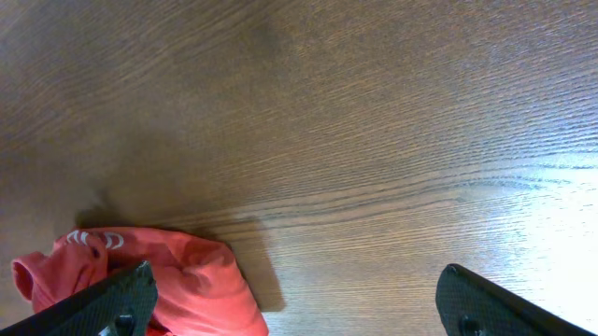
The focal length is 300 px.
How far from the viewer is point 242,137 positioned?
263 mm

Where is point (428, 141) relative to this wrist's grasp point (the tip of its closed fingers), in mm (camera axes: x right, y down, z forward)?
(93, -53, 118)

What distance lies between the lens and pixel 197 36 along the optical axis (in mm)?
244

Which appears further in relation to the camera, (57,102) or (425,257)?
(57,102)

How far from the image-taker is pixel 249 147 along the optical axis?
0.26m

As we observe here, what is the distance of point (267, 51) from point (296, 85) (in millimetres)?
33

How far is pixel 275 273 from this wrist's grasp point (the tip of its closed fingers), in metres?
0.23

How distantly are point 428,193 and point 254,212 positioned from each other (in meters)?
0.15

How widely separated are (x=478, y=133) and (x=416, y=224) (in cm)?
8.2

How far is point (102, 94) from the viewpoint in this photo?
301 millimetres

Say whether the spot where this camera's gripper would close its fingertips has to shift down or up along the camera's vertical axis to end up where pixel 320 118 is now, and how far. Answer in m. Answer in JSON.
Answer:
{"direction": "up", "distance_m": 0.072}

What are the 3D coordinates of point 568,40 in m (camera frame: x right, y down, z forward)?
(0.153, -0.071, 0.169)

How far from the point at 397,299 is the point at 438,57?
0.661 feet

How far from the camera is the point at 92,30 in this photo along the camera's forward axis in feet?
0.91

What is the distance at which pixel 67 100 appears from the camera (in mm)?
320

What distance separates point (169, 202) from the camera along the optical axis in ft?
1.06

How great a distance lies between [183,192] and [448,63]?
260 millimetres

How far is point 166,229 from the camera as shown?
338mm

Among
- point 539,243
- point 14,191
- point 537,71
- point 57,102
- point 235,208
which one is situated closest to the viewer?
point 537,71

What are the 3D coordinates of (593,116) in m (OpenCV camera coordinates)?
(0.175, -0.030, 0.177)

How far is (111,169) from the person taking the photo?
0.34 m

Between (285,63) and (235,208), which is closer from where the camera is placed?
(285,63)

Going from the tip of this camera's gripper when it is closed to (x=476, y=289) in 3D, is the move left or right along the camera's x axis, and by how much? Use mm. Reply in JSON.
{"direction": "right", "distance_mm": 46}

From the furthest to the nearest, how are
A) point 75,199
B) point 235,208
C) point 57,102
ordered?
point 75,199 > point 57,102 > point 235,208

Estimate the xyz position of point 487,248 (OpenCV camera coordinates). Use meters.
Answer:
(0.143, 0.061, 0.225)

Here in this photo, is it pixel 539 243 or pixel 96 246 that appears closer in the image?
pixel 539 243

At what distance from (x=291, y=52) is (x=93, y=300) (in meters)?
0.20
